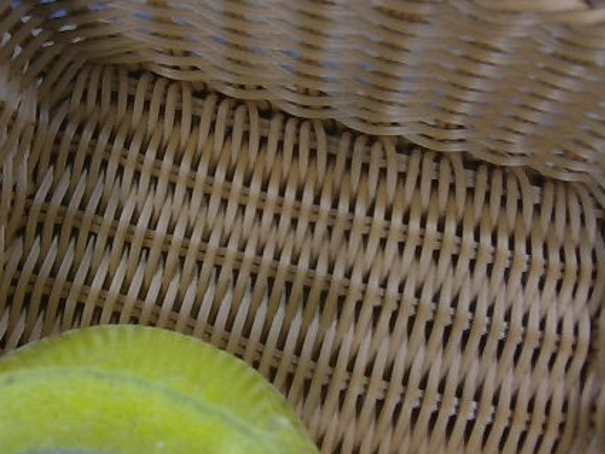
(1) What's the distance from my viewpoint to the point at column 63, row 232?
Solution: The point at column 63, row 232 has a depth from the camera of 19.3 centimeters.
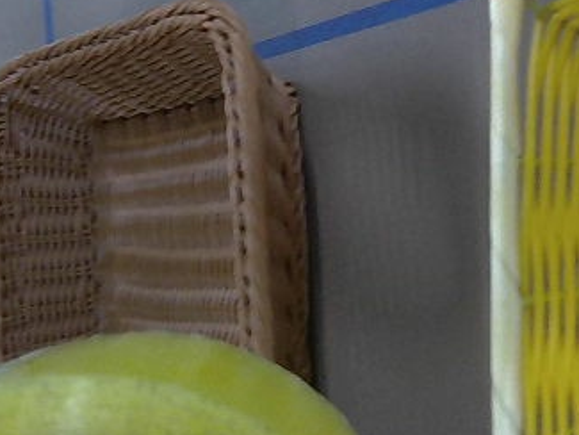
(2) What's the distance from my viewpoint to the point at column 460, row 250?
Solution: The point at column 460, row 250 has a depth from the camera of 39.0 centimeters.
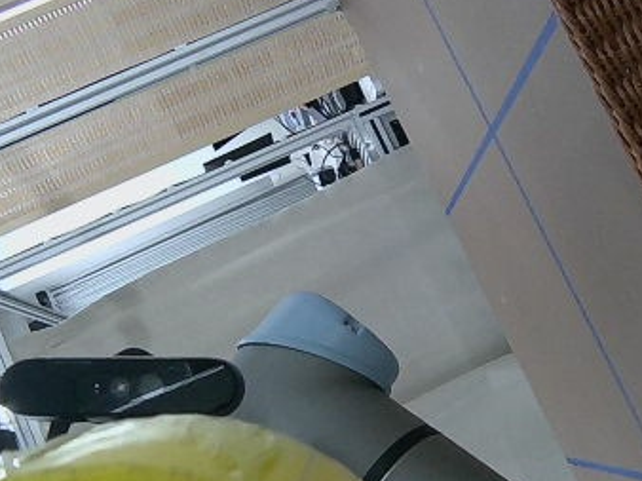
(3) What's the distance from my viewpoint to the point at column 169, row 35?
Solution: The point at column 169, row 35 has a depth from the camera of 183.6 centimeters.
